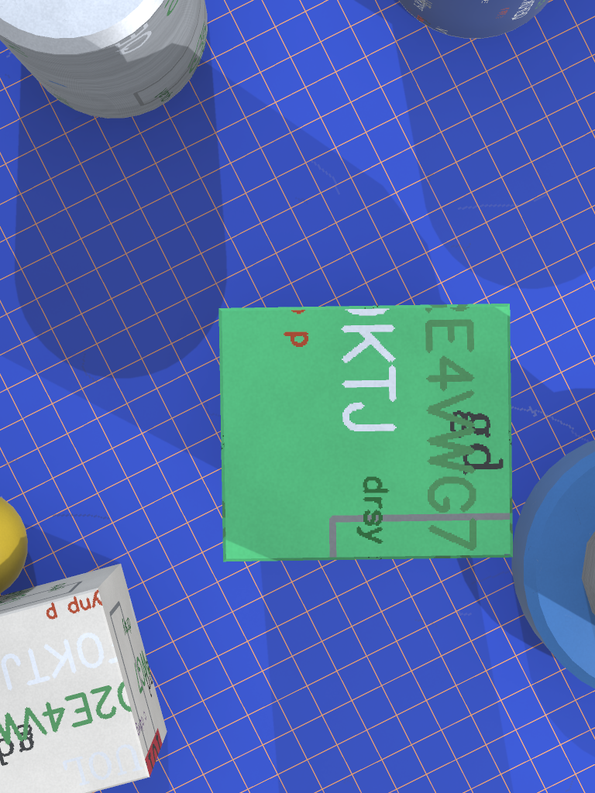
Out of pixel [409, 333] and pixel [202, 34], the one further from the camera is pixel [202, 34].
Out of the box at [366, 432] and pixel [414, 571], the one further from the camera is pixel [414, 571].
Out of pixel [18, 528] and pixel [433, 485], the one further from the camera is pixel [18, 528].
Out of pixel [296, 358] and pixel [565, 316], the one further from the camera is pixel [565, 316].
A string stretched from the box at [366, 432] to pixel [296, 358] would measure 2.5 cm.
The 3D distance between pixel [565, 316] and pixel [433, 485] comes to 21.2 cm.
